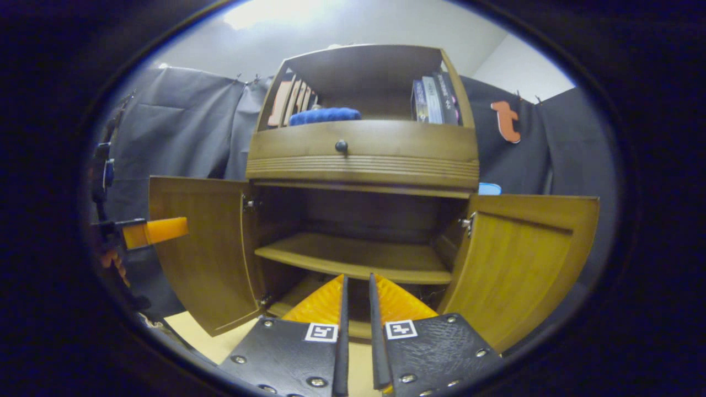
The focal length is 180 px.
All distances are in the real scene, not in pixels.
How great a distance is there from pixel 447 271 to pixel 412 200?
0.278m

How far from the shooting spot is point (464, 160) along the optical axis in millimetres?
269

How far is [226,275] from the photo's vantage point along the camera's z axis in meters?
0.301

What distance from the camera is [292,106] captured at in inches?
21.24

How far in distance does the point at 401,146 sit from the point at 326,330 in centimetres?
31.1

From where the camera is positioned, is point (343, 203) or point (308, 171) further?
point (343, 203)

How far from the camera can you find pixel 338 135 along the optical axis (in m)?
0.319

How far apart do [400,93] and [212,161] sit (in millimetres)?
855

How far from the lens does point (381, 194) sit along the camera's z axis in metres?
0.556

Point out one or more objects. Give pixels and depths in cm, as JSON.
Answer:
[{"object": "wooden shoe cabinet", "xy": [361, 157], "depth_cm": 30.6}, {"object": "dark knob", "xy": [341, 146], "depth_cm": 30.1}, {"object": "inner shelf", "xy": [353, 259], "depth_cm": 41.0}]

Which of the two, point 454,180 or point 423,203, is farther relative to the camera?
point 423,203

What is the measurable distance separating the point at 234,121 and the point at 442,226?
0.992 meters

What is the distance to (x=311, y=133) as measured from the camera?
0.332 metres

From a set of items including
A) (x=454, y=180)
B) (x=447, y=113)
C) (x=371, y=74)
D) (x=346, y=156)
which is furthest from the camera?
(x=371, y=74)

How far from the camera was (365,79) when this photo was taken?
54.9 centimetres

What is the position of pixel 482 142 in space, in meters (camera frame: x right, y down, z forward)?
(0.587, -0.311, 0.602)

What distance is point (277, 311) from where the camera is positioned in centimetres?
42.6

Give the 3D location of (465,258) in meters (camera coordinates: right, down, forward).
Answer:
(0.209, 0.117, 0.268)
